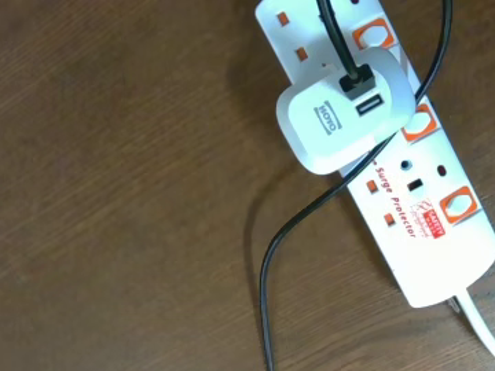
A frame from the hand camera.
1. How long is the charger please?
6.8 cm
2. Tell me how wide the charger is.
4.3 cm
3. For this image, determine the depth of the charger.
22.7 cm
